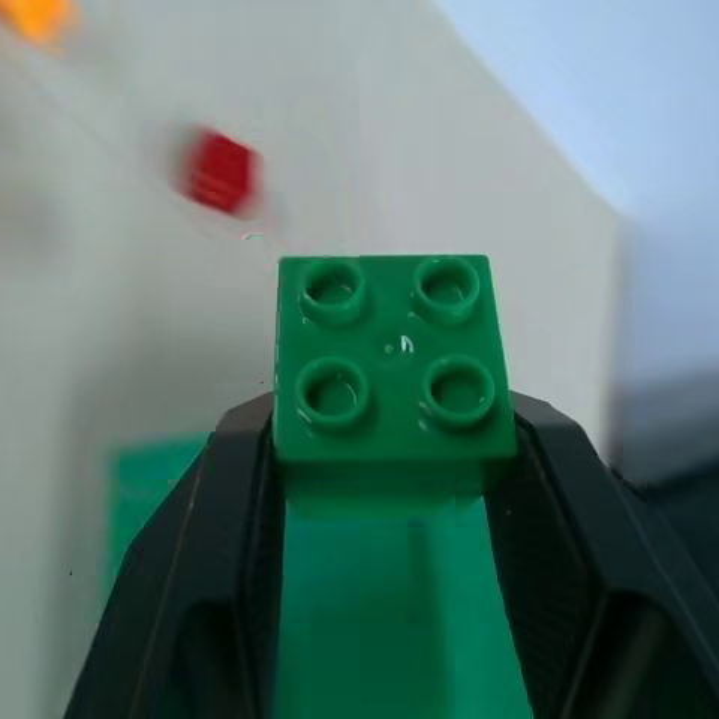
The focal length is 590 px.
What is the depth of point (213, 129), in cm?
31.2
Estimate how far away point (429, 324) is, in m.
0.082
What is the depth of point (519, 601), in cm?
7.5
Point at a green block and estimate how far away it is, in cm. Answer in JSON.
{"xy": [394, 412], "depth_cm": 7.6}
